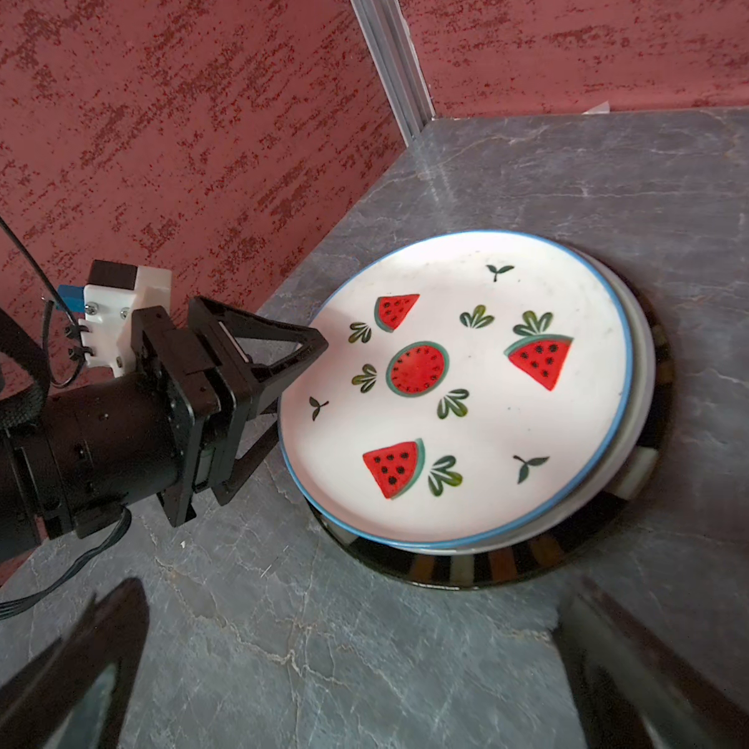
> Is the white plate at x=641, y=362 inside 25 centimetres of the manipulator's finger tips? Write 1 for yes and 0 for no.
1
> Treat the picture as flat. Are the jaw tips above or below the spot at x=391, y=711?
The jaw tips appear above the spot at x=391, y=711 in the picture.
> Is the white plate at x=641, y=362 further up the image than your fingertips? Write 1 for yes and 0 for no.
1.
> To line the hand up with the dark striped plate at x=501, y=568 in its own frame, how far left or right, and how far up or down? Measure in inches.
Move the gripper 2.7 inches right and 2.8 inches down.
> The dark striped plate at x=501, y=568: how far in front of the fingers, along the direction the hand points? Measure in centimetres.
6.9 centimetres in the pointing direction.
